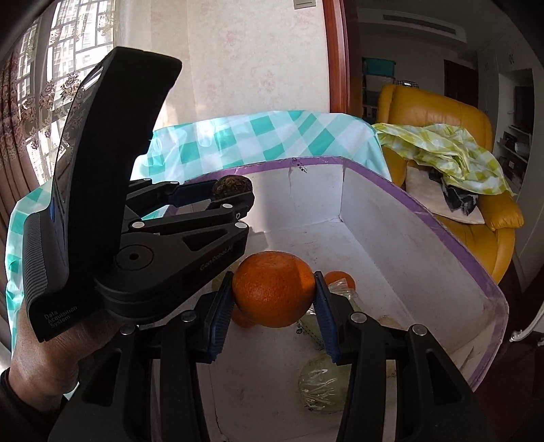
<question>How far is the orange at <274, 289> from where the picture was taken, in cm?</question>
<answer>About 9.4cm.</answer>
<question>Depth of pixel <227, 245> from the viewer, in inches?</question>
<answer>About 4.1in.</answer>
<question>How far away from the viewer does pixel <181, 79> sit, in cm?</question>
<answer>About 84.8cm.</answer>
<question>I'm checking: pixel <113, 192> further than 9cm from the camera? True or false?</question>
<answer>False.</answer>
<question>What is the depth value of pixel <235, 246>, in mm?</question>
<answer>About 112mm.</answer>
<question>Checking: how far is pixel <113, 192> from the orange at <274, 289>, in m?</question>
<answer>About 0.078m.</answer>
